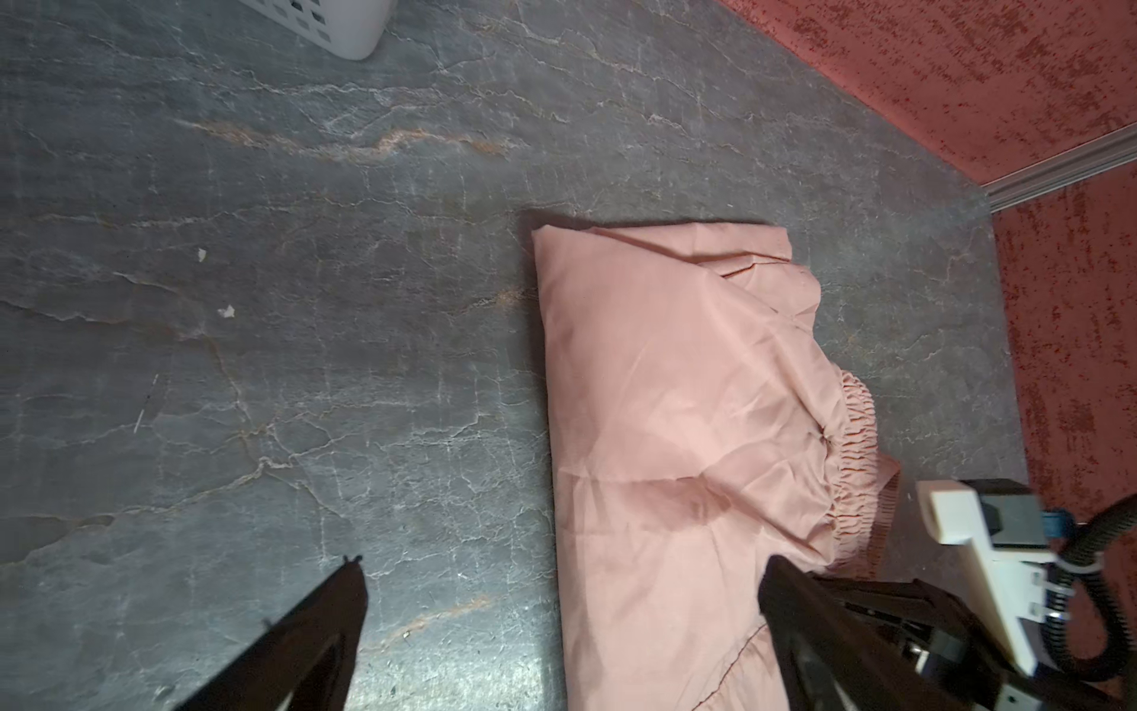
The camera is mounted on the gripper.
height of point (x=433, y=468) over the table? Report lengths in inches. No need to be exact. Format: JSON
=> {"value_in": 0}
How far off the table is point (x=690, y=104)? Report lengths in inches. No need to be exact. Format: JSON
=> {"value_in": 0}
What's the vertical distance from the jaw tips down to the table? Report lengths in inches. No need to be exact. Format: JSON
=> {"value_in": 6}
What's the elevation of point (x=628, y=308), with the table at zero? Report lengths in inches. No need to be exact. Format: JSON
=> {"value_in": 2}
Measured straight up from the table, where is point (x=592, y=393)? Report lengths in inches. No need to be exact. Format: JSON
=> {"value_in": 2}
